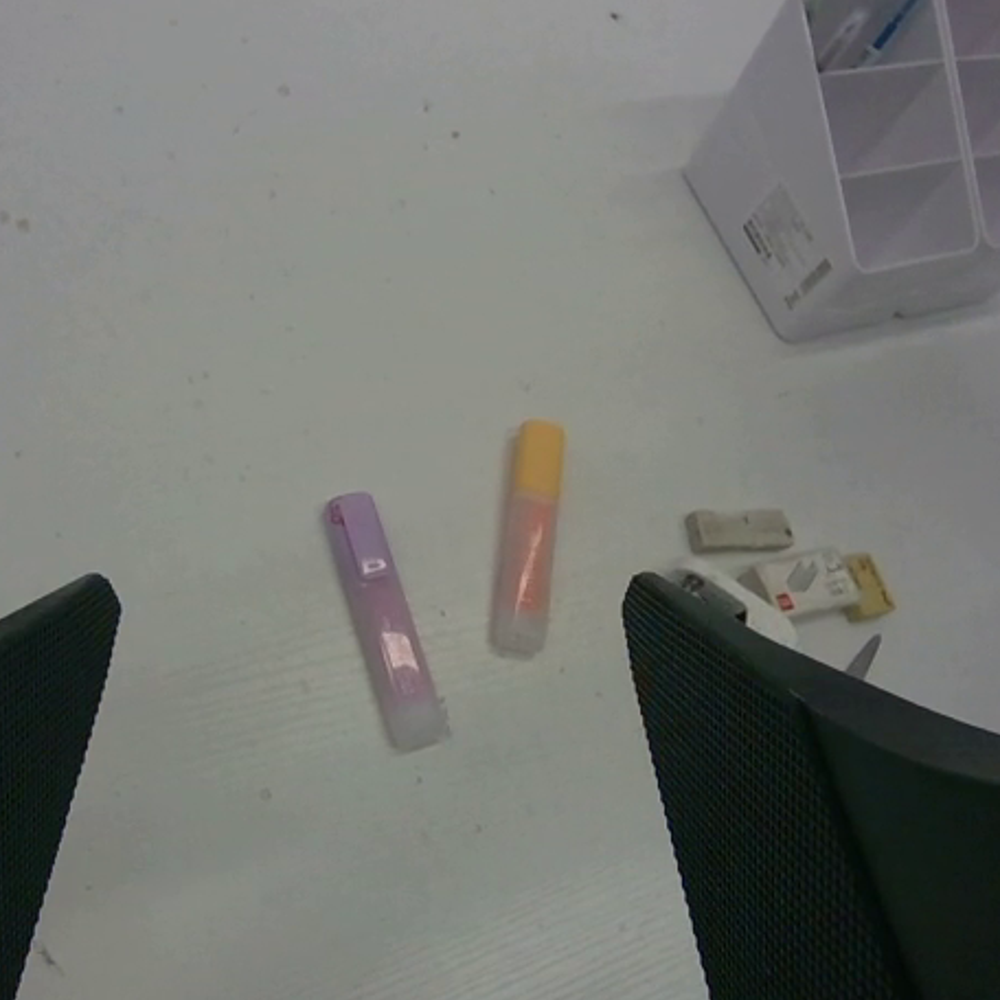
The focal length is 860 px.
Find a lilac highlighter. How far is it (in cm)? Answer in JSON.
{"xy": [415, 716], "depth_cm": 36.8}
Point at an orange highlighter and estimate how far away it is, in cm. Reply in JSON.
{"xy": [531, 514], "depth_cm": 41.3}
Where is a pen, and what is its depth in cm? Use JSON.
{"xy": [882, 42], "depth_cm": 48.4}
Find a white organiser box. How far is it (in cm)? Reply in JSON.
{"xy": [891, 189], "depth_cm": 47.5}
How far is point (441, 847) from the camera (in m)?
0.356
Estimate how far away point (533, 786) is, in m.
0.374
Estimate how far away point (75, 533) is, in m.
0.379
